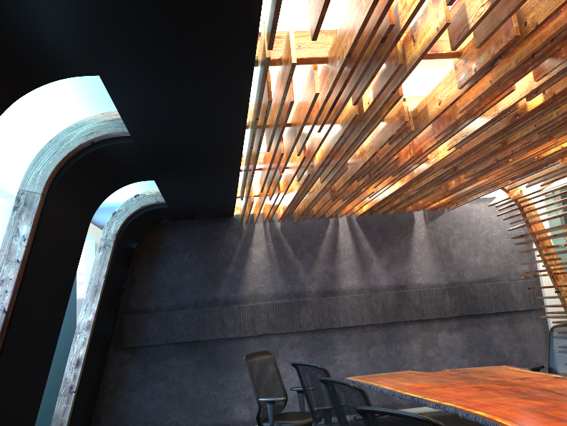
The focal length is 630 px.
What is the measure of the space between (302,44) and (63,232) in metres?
2.93

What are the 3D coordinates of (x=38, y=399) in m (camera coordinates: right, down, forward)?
(-2.21, 1.66, 5.96)

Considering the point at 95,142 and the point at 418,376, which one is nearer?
the point at 95,142

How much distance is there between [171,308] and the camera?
31.3 feet

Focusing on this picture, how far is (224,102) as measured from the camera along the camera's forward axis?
4127 millimetres

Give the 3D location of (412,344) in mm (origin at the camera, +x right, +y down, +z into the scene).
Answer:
(1953, 1958, 9789)

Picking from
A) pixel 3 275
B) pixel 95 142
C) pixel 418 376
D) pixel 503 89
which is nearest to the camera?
pixel 503 89

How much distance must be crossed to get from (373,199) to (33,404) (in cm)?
455

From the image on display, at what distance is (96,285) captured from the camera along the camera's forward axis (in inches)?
310

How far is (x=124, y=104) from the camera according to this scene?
4.02 metres

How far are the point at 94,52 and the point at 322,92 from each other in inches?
56.7

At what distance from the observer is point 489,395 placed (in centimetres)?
553

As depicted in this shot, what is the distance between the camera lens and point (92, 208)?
6178mm

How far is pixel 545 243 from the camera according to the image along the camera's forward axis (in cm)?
849

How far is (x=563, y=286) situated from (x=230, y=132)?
5135mm

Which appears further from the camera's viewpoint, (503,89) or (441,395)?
(441,395)

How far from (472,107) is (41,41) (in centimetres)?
284

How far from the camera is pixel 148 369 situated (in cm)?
938

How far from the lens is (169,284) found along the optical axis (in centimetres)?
957

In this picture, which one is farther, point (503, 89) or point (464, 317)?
point (464, 317)

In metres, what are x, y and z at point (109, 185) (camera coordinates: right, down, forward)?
(-1.68, -0.27, 6.08)

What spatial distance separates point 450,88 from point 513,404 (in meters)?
2.52

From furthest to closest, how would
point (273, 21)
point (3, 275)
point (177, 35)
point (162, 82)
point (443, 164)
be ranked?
point (443, 164), point (3, 275), point (162, 82), point (177, 35), point (273, 21)
